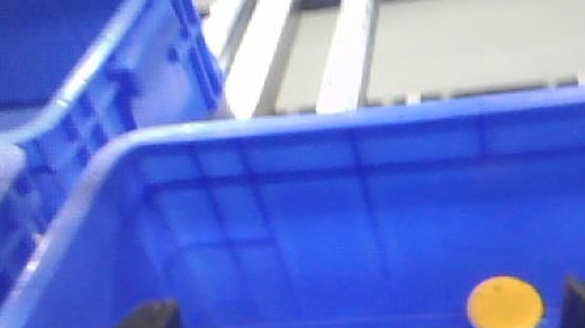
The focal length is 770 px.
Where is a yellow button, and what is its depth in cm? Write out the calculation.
Position in the image: (506, 308)
Endpoints: (468, 310), (543, 310)
Span in the image = 543 - 468 = 75 px
True span ≈ 3.8 cm
Depth = focal length * true span / span in the image = 770 * 3.8 / 75 = 39.0 cm
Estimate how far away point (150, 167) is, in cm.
44.4
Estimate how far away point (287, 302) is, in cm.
50.3
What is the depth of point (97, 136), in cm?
52.6
